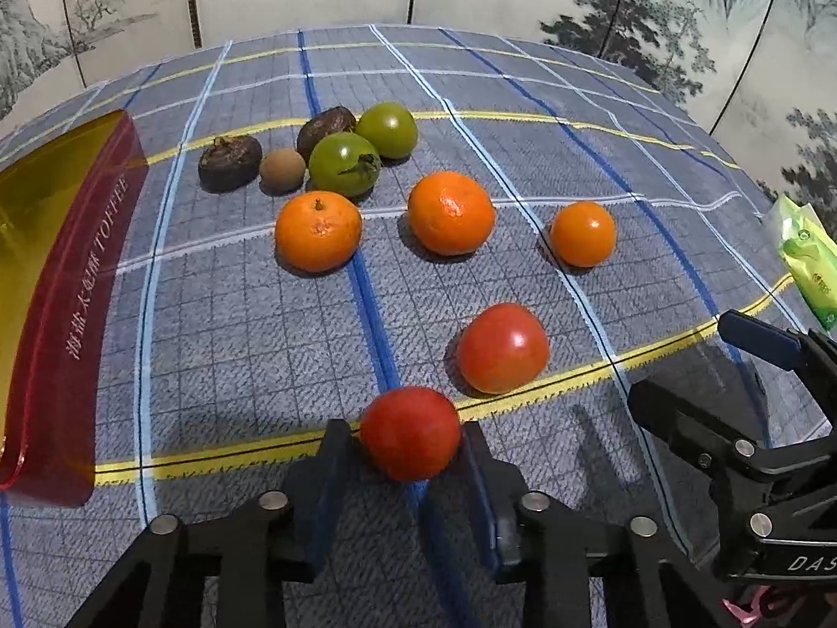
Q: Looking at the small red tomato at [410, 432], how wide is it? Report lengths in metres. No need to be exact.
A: 0.03
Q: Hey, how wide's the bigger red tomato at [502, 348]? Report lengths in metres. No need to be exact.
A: 0.04
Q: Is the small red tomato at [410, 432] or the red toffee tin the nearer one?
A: small red tomato
